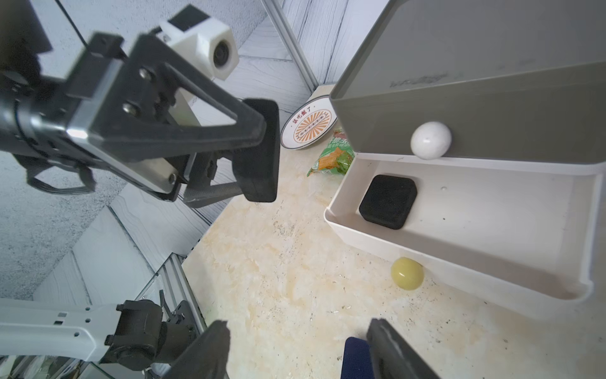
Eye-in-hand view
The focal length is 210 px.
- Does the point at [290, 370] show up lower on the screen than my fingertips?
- Yes
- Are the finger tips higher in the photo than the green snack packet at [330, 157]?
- No
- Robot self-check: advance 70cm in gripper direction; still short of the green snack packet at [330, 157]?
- No
